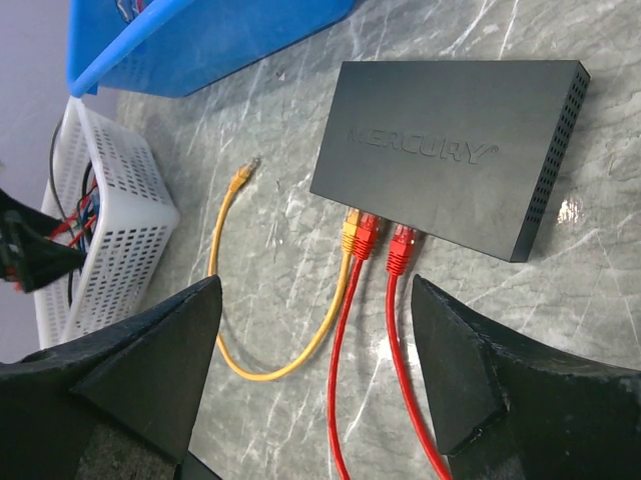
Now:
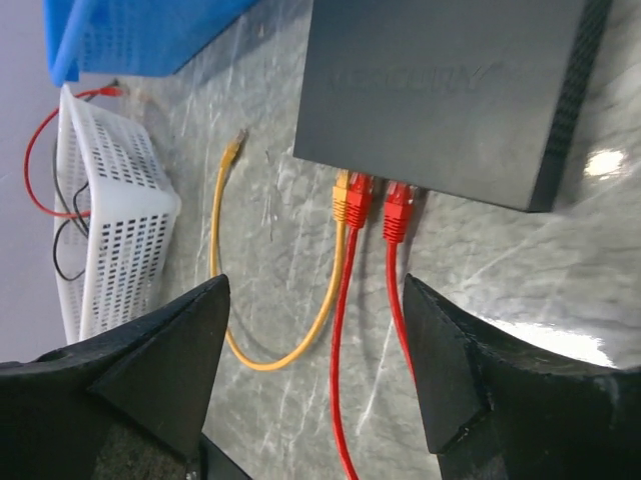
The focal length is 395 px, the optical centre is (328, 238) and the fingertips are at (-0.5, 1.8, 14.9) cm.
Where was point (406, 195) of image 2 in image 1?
[410, 237]
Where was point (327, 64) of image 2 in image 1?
[349, 119]
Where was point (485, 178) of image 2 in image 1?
[478, 232]
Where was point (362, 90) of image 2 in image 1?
[379, 146]
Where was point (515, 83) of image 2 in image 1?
[507, 164]
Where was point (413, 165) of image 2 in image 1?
[419, 214]
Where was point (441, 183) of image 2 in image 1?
[442, 231]
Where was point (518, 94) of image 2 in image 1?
[509, 172]
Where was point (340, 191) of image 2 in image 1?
[350, 226]
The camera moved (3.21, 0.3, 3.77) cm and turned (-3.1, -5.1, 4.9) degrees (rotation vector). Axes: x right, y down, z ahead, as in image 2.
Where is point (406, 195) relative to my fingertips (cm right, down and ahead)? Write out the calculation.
Match in image 1: (410, 237)
Lens distortion: small
With the camera's turn undone = (410, 237) rotated by (3.1, 5.1, -4.9) degrees = (446, 207)
Disparity in x = 446 - 406 = 40 px
Pixels from centre = 446 - 328 = 118 px
Depth = (focal length × move right - pixels from centre × move ahead) / disparity = (395 × 3.21 - 118 × 3.77) / 40 = (1267.95 - 444.86) / 40 = 823.09 / 40 = 20.6 cm
Right of the camera = (x - centre x) × depth / focal length = (406 - 328) × 20.6 / 395 = 4.1 cm
Down from the camera = (y - centre y) × depth / focal length = (195 - 238) × 20.6 / 395 = -2.2 cm
Offset = (right, down, depth) - fingertips = (4.1, -2.2, 20.6) - (-0.5, 1.8, 14.9) = (4.6, -4.0, 5.7) cm
Between the fingers? no
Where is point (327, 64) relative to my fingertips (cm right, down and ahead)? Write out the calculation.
Match in image 1: (349, 119)
Lens distortion: small
With the camera's turn undone = (349, 119) rotated by (3.1, 5.1, -4.9) degrees = (374, 91)
Disparity in x = 374 - 327 = 47 px
Pixels from centre = 374 - 328 = 46 px
Depth = (focal length × move right - pixels from centre × move ahead) / disparity = (395 × 3.21 - 46 × 3.77) / 47 = (1267.95 - 173.42) / 47 = 1094.53 / 47 = 23.3 cm
Right of the camera = (x - centre x) × depth / focal length = (327 - 328) × 23.3 / 395 = -0.1 cm
Down from the camera = (y - centre y) × depth / focal length = (64 - 238) × 23.3 / 395 = -10.3 cm
Offset = (right, down, depth) - fingertips = (-0.1, -10.3, 23.3) - (-0.5, 1.8, 14.9) = (0.4, -12.1, 8.4) cm
Between the fingers? no
